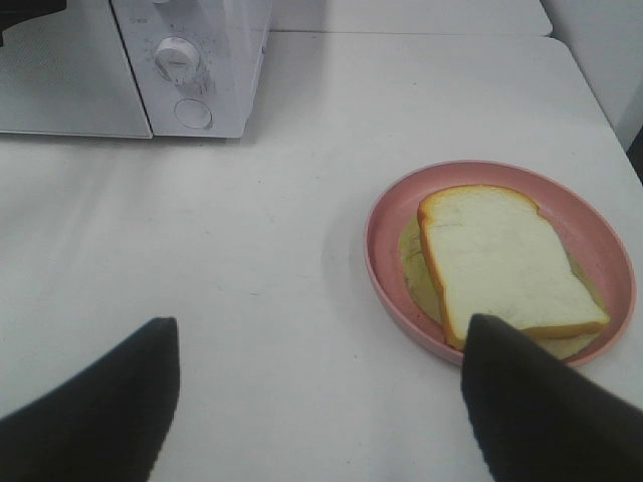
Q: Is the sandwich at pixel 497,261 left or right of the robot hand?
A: Right.
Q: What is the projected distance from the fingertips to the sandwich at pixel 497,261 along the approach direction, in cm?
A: About 23.4 centimetres.
